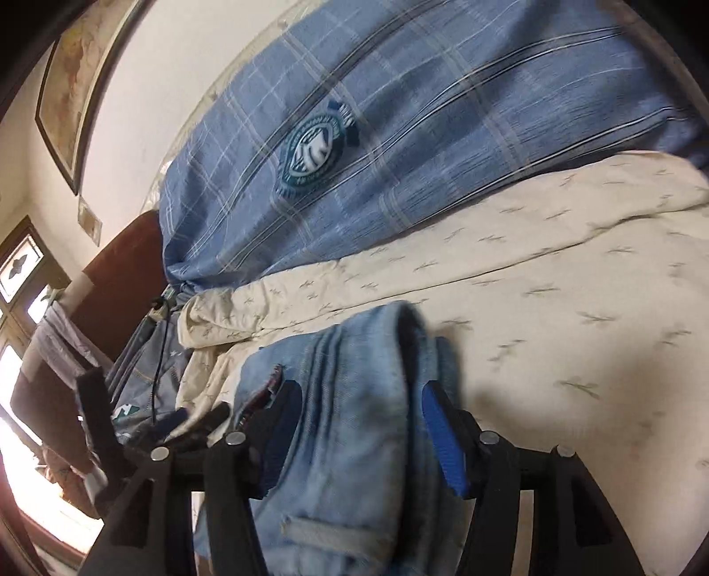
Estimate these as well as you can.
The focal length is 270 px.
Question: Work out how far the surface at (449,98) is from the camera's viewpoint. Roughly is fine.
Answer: That's 231 mm.

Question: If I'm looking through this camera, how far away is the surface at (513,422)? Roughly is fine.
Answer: Somewhere near 123 mm.

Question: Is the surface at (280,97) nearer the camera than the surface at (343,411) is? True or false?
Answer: false

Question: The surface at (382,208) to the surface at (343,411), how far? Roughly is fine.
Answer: Best guess: 248 mm.

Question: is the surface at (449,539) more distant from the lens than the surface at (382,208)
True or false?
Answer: false

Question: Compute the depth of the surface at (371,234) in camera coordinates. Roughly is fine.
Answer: I'd estimate 338 mm.

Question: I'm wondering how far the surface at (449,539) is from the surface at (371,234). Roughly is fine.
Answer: Around 324 mm, point to point.

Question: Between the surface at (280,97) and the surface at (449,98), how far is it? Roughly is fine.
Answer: Roughly 260 mm in a straight line.

